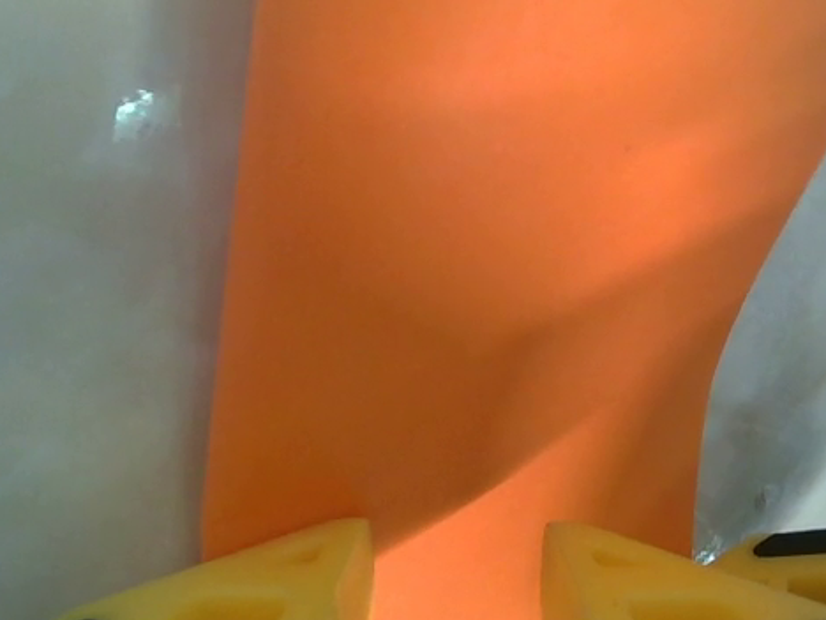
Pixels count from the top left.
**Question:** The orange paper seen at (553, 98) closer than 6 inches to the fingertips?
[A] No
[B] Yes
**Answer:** [B] Yes

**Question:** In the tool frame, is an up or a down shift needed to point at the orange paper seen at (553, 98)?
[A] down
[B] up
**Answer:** [B] up

